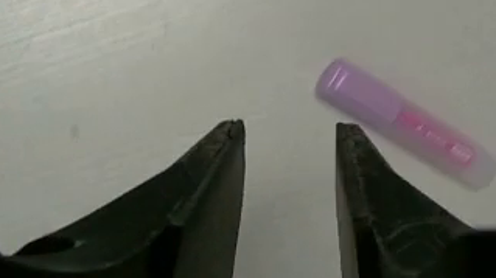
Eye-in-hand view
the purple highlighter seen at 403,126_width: 25 mm.
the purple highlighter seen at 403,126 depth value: 337 mm.
